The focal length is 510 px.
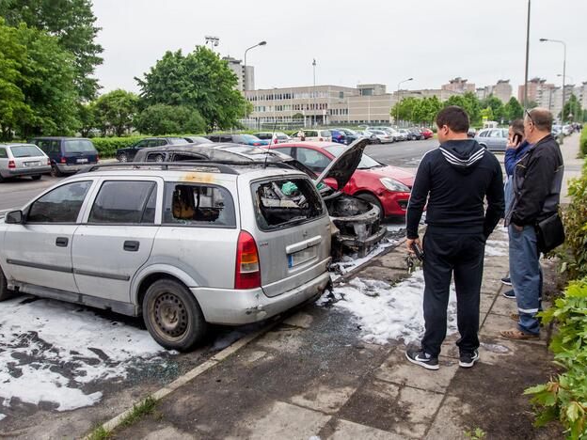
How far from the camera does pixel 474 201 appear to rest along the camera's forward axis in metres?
3.85

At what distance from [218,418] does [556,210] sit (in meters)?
3.28

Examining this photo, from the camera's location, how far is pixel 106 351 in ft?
15.3

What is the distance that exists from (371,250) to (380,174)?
235cm

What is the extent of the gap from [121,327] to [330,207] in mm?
4108

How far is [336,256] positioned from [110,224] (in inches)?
145

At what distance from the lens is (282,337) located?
490cm

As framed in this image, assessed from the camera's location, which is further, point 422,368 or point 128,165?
point 128,165

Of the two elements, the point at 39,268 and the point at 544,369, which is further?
the point at 39,268

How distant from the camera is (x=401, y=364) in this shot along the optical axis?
4236mm

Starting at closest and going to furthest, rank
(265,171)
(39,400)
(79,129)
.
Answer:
(39,400), (265,171), (79,129)

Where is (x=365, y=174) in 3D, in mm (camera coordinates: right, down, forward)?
(1384, -882, 10035)

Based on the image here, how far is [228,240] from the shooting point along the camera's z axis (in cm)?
433

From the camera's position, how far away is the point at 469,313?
160 inches

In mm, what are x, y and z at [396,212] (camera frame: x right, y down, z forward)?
(1938, -134, 9835)

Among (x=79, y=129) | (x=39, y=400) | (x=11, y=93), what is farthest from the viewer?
(x=79, y=129)

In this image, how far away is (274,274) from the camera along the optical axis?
4591 mm

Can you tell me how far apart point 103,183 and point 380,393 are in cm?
339

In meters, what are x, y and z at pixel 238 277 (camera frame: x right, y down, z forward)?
(-0.46, 0.48, 4.30)

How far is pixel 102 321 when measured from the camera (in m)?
5.37

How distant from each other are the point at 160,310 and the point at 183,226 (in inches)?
32.2

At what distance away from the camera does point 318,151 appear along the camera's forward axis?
35.1ft
